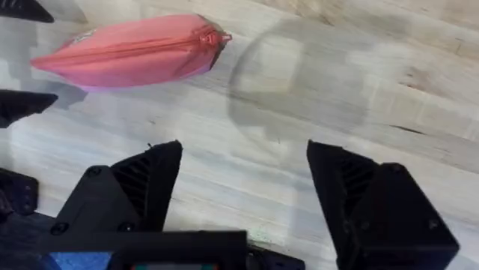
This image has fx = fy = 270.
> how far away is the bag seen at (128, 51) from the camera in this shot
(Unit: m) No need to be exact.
0.32
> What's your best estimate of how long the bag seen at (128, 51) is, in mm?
239
